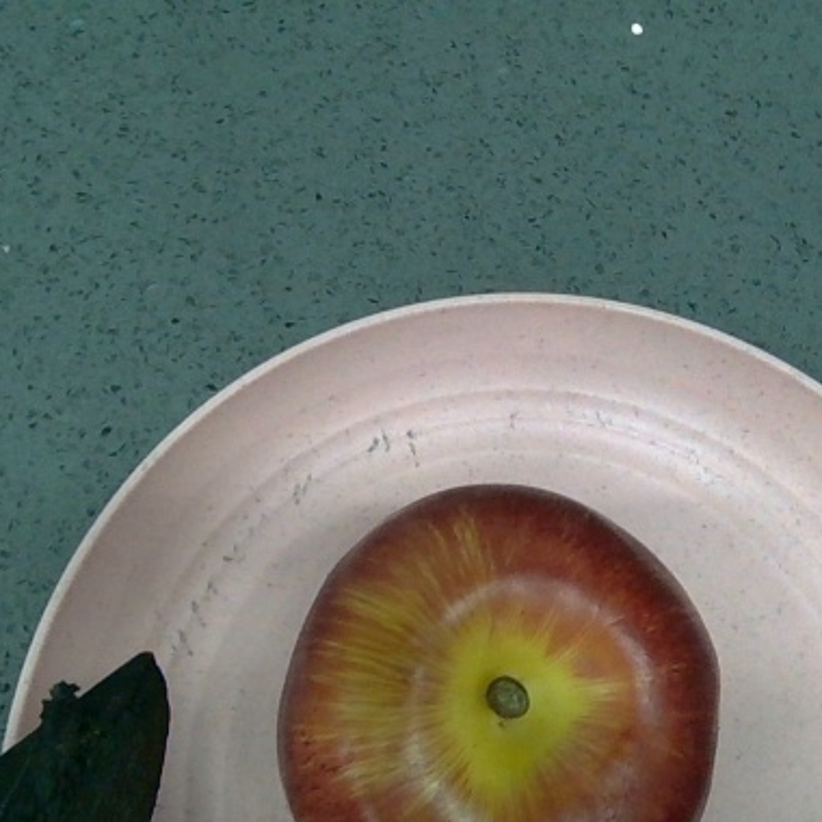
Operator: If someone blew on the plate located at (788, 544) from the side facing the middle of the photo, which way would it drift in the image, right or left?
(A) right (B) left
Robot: A
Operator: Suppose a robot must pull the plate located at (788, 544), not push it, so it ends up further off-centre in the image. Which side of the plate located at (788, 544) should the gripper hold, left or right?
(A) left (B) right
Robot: B
